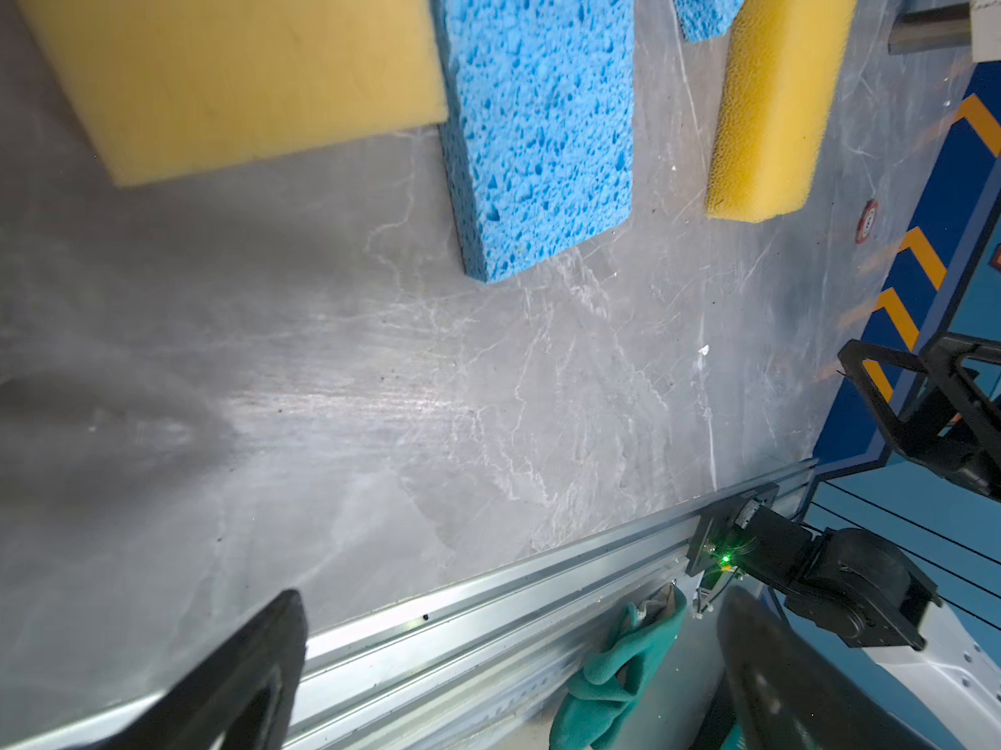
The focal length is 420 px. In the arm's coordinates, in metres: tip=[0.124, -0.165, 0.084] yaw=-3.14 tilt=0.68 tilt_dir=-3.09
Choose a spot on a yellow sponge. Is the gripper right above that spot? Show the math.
Yellow sponge: pixel (198, 85)
Where the gripper would land: (370, 449)
Gap right in the image ≈ -0.027 m
Gap up in the image ≈ 0.097 m
Image right, in the arm's axes = (cos(yaw), sin(yaw)) = (cos(-3.14), sin(-3.14)) = (-1.000, -0.002)
Image up, in the arm's axes = (-sin(yaw), cos(yaw)) = (0.002, -1.000)
Move = gap right × image right + gap up × image up = -0.027 × (-1.000, -0.002) + 0.097 × (0.002, -1.000) = (0.027, -0.097) m
Goal = tip + move = (0.124, -0.165) + (0.027, -0.097) = (0.151, -0.262) m
Distance to move = √(0.027² + (-0.097)²) = 0.101 m
Lined up (within 0.02 m)? 0.101 ≥ 0.02, so no
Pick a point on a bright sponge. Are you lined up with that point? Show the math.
Bright sponge: pixel (539, 58)
Where the gripper would land: (370, 449)
Gap right in the image ≈ 0.061 m
Gap up in the image ≈ 0.111 m
Image right, in the arm's axes = (cos(yaw), sin(yaw)) = (cos(-3.14), sin(-3.14)) = (-1.000, -0.002)
Image up, in the arm's axes = (-sin(yaw), cos(yaw)) = (0.002, -1.000)
Move = gap right × image right + gap up × image up = 0.061 × (-1.000, -0.002) + 0.111 × (0.002, -1.000) = (-0.061, -0.111) m
Goal = tip + move = (0.124, -0.165) + (-0.061, -0.111) = (0.063, -0.276) m
Distance to move = √((-0.061)² + (-0.111)²) = 0.127 m
Lined up (within 0.02 m)? 0.127 ≥ 0.02, so no
